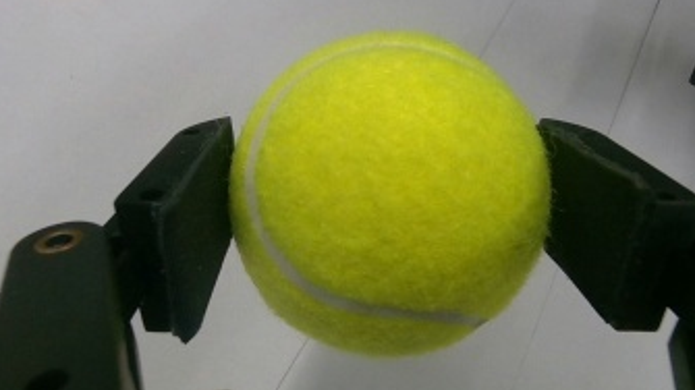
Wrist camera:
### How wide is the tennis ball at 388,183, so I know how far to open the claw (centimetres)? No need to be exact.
7

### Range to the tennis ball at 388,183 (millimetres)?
83

